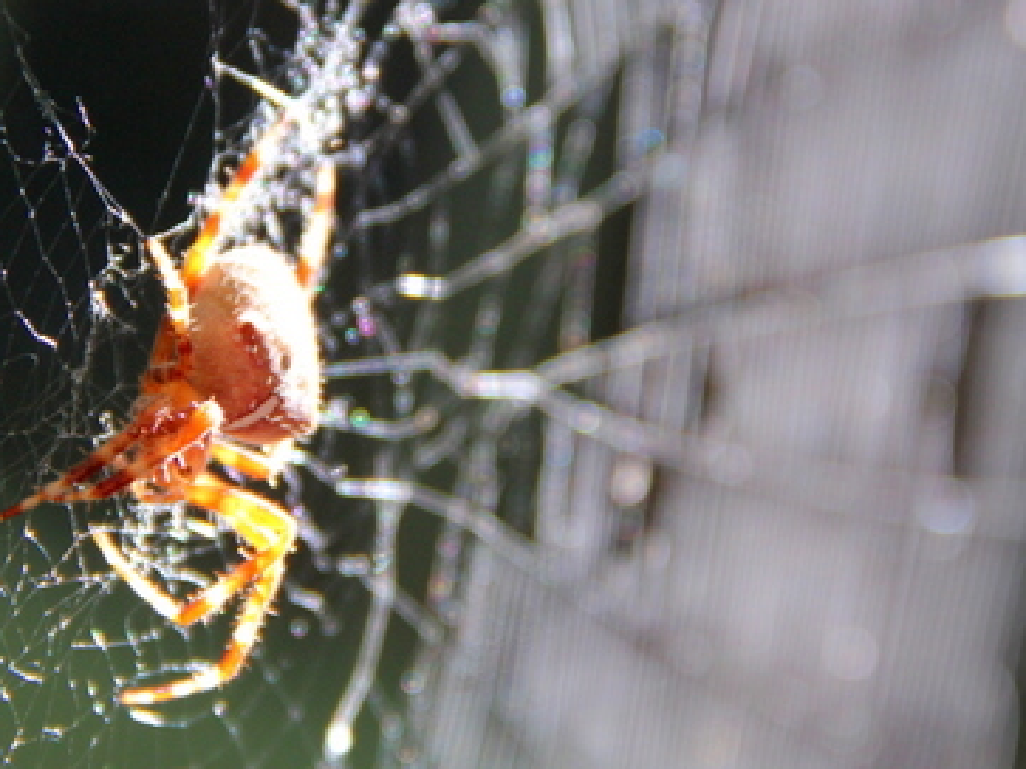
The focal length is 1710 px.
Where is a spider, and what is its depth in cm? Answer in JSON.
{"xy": [219, 414], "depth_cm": 8.1}
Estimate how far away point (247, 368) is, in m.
0.08
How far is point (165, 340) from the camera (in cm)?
8.3
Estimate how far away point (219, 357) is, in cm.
8.1
